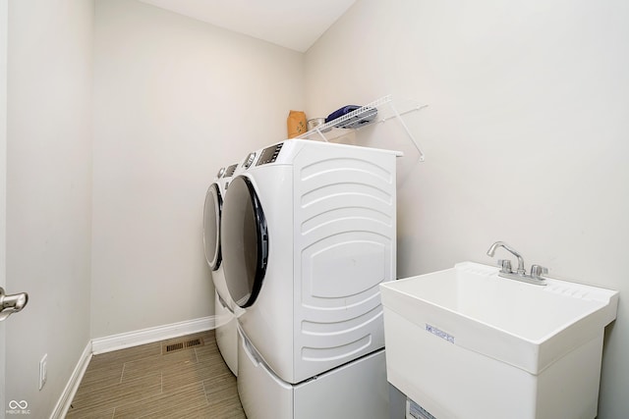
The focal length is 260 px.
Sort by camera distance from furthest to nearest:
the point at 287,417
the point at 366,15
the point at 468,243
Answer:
the point at 366,15 → the point at 468,243 → the point at 287,417

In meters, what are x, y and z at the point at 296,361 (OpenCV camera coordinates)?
(-0.08, 0.66, 1.14)

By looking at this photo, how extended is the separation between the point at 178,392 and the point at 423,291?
1709 millimetres

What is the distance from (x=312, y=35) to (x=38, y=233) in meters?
2.76

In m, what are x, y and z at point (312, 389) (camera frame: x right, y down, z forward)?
(-0.01, 0.81, 1.18)

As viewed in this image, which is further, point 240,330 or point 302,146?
point 240,330

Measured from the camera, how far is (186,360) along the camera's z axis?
2.08m

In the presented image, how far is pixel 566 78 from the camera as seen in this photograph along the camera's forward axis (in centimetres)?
106

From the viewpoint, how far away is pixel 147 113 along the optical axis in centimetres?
231

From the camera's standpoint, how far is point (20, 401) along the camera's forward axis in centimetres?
107

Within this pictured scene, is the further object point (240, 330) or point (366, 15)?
point (366, 15)

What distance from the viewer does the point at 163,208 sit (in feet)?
7.86

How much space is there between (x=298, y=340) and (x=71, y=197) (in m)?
1.71

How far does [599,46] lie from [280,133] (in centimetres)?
245

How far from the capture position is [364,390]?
1.34 metres

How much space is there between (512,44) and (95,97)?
286 cm

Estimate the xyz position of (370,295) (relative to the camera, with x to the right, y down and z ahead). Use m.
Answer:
(0.29, 0.46, 1.39)

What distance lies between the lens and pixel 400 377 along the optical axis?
3.26ft

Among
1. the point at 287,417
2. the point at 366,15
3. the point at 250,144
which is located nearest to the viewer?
the point at 287,417

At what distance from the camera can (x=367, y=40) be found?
2.12m

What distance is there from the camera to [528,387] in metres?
0.63

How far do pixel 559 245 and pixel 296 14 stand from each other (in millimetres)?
2643

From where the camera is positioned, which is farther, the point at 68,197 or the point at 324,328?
the point at 68,197
